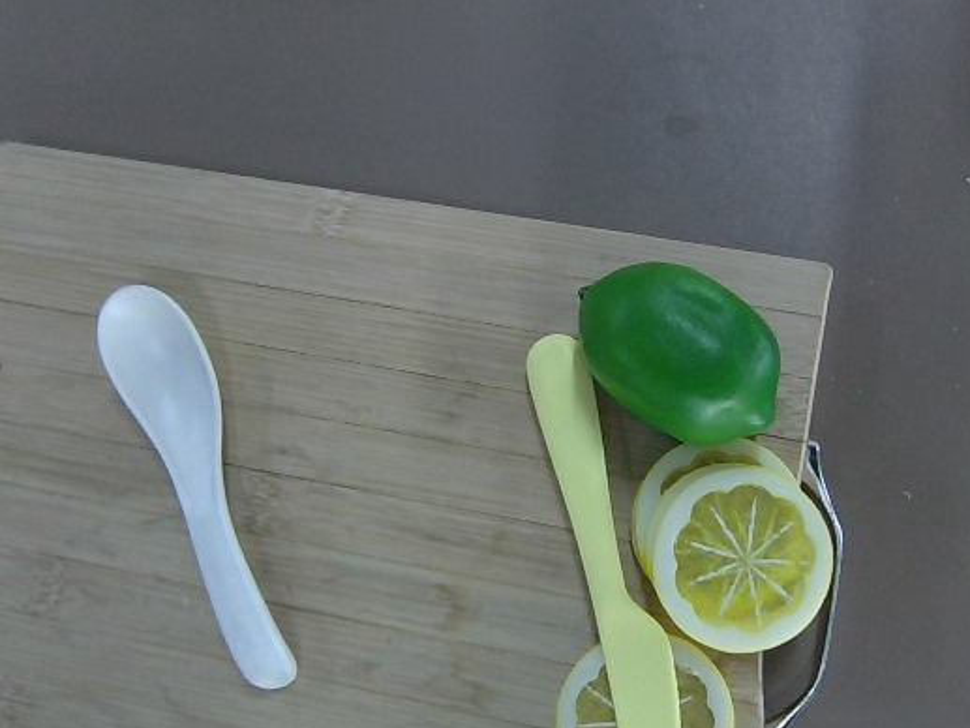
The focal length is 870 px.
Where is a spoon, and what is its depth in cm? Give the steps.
Position in the image: (152, 349)
Edges: (124, 287), (294, 675)
Size in the image = sqrt((294 - 124)**2 + (675 - 287)**2) = 424 px
Physical size ~ 14.9 cm
Distance from the camera = focal length * physical size / size in the image = 870 * 14.9 / 424 = 30.6 cm
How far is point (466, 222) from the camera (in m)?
0.32
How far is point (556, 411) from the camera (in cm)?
30.1
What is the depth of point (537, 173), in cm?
33.8
